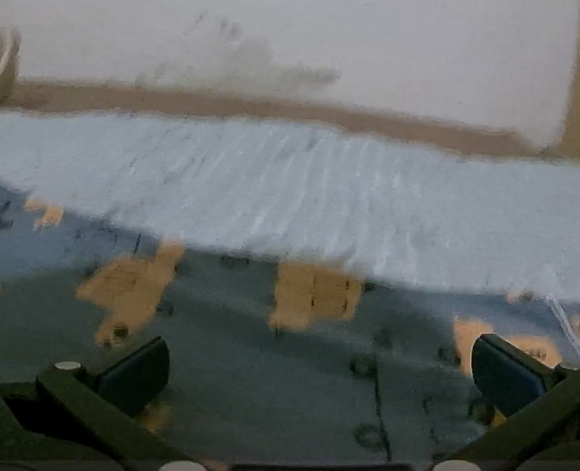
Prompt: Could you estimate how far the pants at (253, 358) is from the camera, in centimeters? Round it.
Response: 18cm

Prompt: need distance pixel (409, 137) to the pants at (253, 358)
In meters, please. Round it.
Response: 0.96m

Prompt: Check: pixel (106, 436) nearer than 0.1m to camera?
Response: yes

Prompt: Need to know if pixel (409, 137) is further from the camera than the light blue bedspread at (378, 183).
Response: yes

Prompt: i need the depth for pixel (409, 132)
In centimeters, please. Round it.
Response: 112cm

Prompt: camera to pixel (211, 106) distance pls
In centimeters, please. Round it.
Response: 120cm

